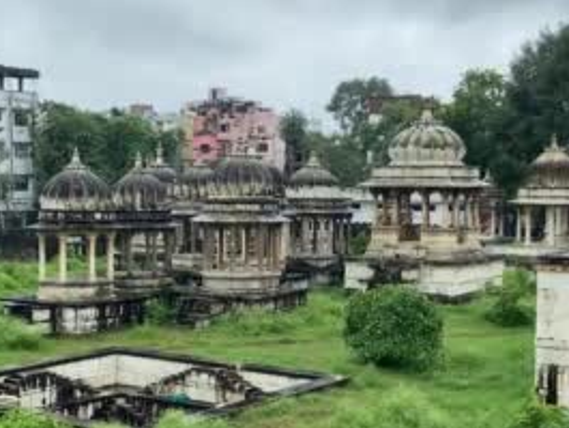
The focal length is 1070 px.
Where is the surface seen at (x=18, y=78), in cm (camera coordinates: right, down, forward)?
(-1826, -926, 7366)

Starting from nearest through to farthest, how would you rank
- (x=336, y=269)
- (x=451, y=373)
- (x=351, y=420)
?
(x=351, y=420)
(x=451, y=373)
(x=336, y=269)

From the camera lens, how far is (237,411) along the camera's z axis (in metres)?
20.5

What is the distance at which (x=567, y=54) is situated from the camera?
6572 centimetres

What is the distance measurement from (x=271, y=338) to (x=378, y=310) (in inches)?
254

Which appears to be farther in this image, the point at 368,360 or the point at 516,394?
the point at 368,360

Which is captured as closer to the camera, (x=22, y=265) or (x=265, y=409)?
(x=265, y=409)

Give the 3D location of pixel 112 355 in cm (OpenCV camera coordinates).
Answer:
(-435, 359, 2697)

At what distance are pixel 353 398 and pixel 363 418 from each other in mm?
3095

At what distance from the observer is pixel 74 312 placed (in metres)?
33.4

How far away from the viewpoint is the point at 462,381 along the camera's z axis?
23950 mm

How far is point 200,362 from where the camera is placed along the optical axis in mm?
25165

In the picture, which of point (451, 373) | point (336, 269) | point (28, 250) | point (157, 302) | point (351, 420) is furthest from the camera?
point (28, 250)

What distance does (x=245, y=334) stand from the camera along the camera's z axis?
107 ft

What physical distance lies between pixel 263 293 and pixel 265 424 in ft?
53.8

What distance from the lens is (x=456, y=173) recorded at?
44082 millimetres

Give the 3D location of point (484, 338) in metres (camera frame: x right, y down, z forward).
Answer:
(5.77, 3.60, 31.02)

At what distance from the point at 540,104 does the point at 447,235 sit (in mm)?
25057

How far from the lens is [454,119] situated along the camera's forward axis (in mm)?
68941

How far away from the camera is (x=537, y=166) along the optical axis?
49.8m

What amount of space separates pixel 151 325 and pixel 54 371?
10.2 metres

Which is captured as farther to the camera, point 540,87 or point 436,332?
point 540,87

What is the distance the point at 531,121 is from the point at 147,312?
36.4 meters
